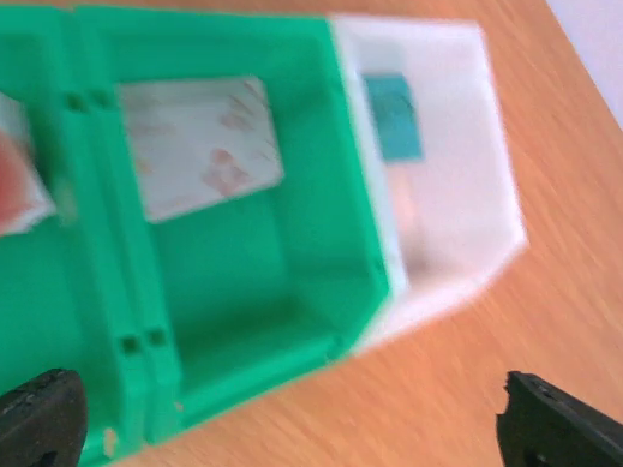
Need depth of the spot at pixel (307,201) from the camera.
26.1 cm

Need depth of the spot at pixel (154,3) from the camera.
26.0 cm

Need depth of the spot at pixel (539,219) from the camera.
45.6 cm

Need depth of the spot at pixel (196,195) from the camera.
23.6 cm

